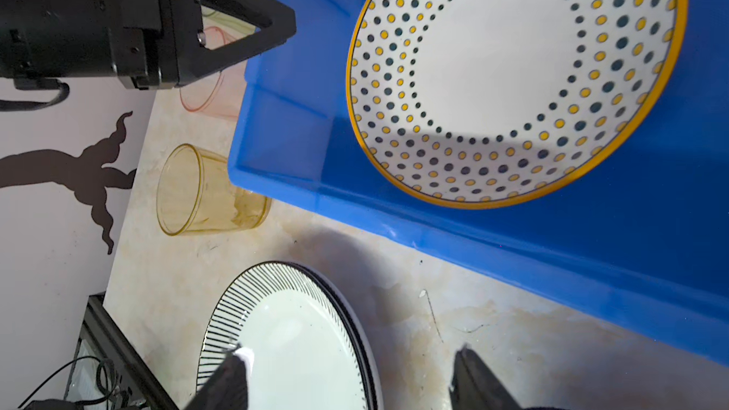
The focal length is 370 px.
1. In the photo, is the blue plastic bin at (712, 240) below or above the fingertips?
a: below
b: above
b
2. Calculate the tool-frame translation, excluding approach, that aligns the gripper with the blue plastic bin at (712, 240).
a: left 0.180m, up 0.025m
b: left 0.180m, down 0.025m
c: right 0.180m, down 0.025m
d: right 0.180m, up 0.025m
c
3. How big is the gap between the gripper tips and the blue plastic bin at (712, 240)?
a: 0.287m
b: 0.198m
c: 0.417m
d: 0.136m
b
